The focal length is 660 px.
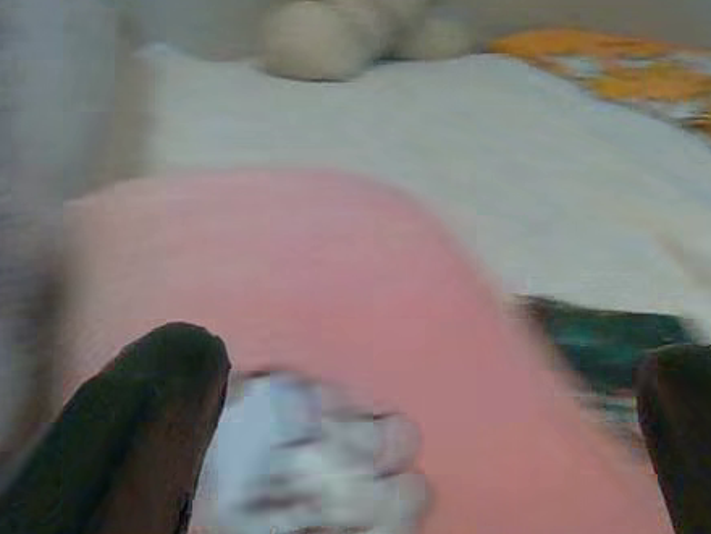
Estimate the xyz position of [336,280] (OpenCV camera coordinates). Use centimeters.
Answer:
(-0.8, 0.7, 30.1)

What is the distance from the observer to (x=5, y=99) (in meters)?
0.379

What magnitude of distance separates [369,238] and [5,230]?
175 millimetres

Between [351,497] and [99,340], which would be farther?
[99,340]

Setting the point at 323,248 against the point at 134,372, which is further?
the point at 323,248

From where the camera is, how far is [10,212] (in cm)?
33.5

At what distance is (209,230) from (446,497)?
19.6cm

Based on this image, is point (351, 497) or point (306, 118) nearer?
point (351, 497)

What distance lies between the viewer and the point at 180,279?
0.300 metres

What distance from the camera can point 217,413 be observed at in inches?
4.17

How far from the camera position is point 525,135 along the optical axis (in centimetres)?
93.1

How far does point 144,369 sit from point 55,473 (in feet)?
0.067

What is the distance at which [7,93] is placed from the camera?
0.387 m

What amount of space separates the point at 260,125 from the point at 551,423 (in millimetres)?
739

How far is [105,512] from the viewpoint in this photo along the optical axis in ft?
0.205

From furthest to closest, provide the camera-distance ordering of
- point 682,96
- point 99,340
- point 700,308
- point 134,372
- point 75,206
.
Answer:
point 682,96 → point 700,308 → point 75,206 → point 99,340 → point 134,372

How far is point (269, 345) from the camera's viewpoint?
252mm

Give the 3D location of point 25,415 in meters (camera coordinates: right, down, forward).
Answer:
(-0.140, 0.063, 0.283)

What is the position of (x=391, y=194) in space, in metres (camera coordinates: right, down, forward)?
(0.024, -0.046, 0.434)

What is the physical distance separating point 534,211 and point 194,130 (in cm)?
45.9

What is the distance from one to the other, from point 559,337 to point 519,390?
23.2 cm

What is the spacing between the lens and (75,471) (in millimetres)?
64

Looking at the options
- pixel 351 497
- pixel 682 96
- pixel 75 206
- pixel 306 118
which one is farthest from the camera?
pixel 682 96
